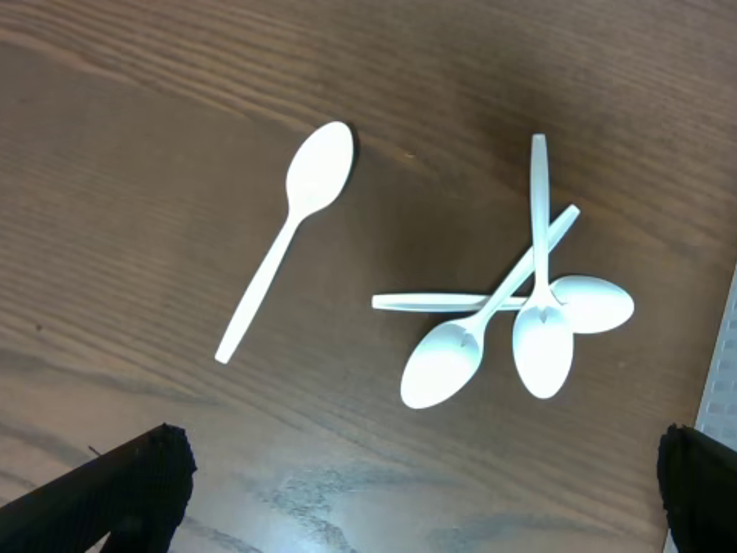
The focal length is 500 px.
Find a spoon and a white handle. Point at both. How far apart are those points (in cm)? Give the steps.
Spoon: at (318, 169), depth ≈ 32.3 cm
White handle: at (251, 301), depth ≈ 31.6 cm
Difference in the image plane ≈ 9.5 cm
Depth difference = 32.3 - 31.6 = 0.7 cm
Distance = sqrt(difference in the image plane^2 + depth difference^2) = sqrt(9.5^2 + 0.7^2) = 9.5 cm
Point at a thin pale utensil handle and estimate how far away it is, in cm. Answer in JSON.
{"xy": [564, 221], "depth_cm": 33.0}
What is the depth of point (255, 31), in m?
0.353
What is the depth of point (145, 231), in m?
0.323
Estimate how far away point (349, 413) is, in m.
0.306
